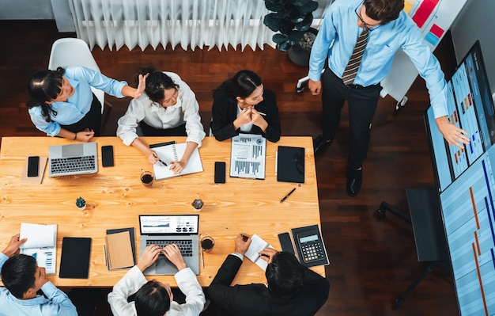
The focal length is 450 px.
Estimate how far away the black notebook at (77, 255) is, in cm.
254.9
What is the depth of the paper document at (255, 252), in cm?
259.2
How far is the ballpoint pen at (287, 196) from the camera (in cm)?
275.7
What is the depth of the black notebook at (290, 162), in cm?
285.4
